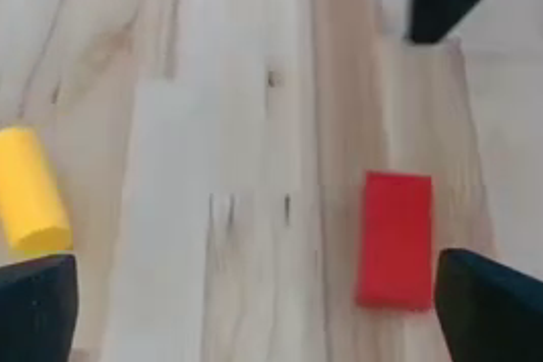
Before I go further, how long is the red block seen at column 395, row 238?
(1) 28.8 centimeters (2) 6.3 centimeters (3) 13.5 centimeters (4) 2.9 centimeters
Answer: 2
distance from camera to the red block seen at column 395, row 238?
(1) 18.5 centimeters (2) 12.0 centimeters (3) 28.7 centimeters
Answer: 3
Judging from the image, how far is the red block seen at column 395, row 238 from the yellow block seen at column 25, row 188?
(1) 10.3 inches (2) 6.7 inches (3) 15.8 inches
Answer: 2
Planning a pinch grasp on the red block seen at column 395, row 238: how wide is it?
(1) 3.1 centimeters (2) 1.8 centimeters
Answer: 1
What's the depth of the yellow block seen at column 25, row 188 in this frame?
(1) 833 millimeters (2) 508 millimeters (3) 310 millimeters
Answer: 3
